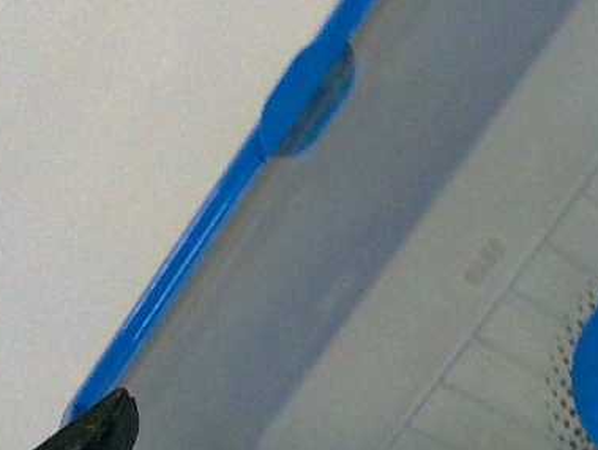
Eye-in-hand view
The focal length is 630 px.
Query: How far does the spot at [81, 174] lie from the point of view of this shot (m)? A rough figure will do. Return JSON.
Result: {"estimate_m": 0.42}
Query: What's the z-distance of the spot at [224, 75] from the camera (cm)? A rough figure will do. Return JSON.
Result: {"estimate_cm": 41}
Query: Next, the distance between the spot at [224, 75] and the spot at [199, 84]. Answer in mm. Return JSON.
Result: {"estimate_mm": 17}
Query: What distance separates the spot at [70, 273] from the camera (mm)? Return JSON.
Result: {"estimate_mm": 432}
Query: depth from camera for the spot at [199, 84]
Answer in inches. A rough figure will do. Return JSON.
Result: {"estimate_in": 16}
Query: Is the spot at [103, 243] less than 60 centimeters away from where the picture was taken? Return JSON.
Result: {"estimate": true}
